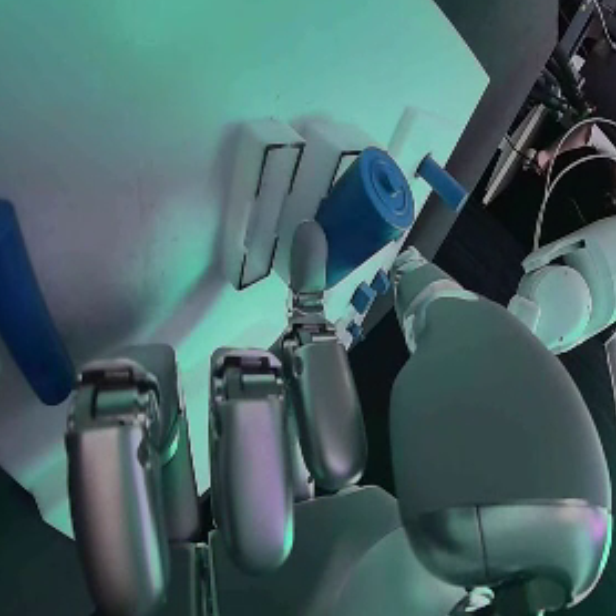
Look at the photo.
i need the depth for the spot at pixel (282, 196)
115 millimetres

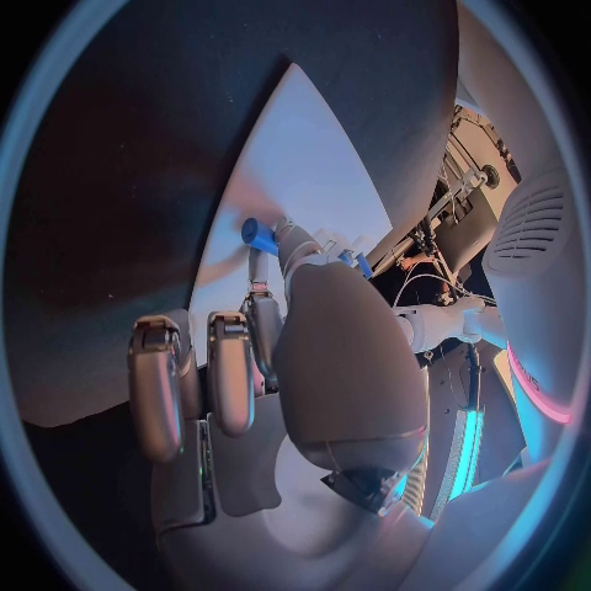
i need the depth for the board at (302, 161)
89 millimetres

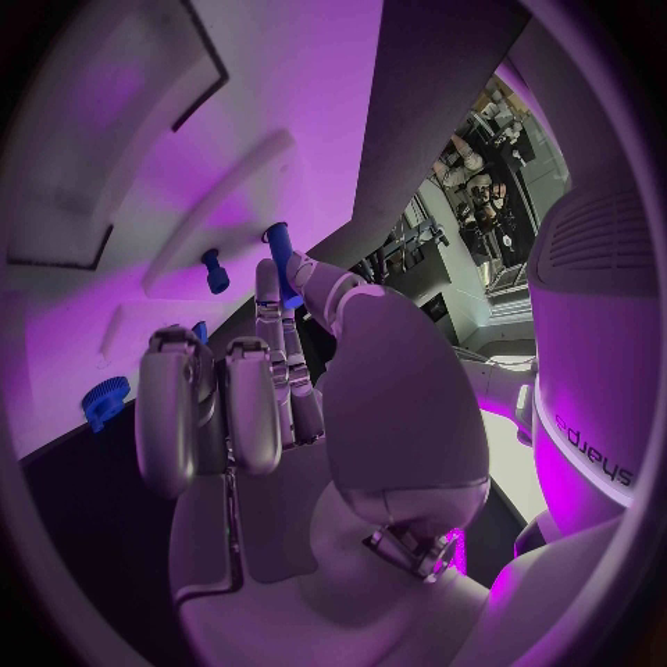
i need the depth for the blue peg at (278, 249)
121 millimetres

